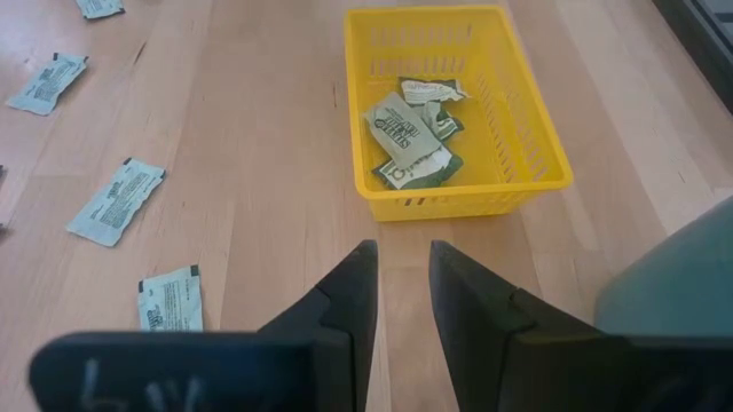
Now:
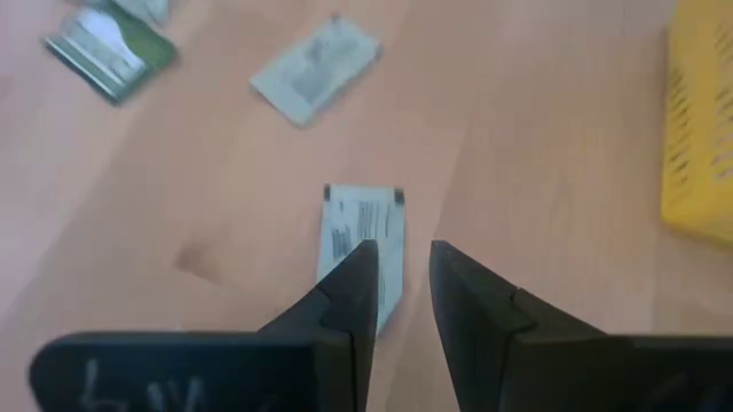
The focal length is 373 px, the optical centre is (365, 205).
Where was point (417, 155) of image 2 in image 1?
[202, 236]
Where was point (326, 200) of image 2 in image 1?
[141, 292]
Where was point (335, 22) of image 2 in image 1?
[126, 165]
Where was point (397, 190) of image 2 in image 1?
[193, 266]
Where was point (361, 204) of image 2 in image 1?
[165, 285]
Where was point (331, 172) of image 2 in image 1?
[140, 271]
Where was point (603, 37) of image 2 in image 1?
[321, 110]
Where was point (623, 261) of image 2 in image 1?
hidden
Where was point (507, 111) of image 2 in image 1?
[262, 184]
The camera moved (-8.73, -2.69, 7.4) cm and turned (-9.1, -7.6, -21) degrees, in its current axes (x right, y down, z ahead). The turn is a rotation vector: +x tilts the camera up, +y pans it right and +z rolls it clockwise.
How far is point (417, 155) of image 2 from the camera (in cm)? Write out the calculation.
Same point in image 1: (202, 236)
Lens distortion: small
Corrected for the turn = (202, 236) rotated by (9.1, 7.6, 21) degrees = (266, 128)
Disparity in x = 266 − 417 = -151 px
Pixels from centre = 266 − 365 = -99 px
Depth = (focal length × move right − pixels from centre × move ahead) ÷ disparity = (373 × (-8.73) − (-99) × 7.4) ÷ (-151) = (-3256.29 − (-732.6)) ÷ (-151) = -2523.69 ÷ (-151) = 16.7 cm
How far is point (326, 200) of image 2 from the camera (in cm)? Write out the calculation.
Same point in image 1: (141, 292)
Lens distortion: small
Corrected for the turn = (141, 292) rotated by (9.1, 7.6, 21) degrees = (200, 158)
Disparity in x = 200 − 326 = -126 px
Pixels from centre = 200 − 365 = -165 px
Depth = (focal length × move right − pixels from centre × move ahead) ÷ disparity = (373 × (-8.73) − (-165) × 7.4) ÷ (-126) = (-3256.29 − (-1221)) ÷ (-126) = -2035.29 ÷ (-126) = 16.2 cm
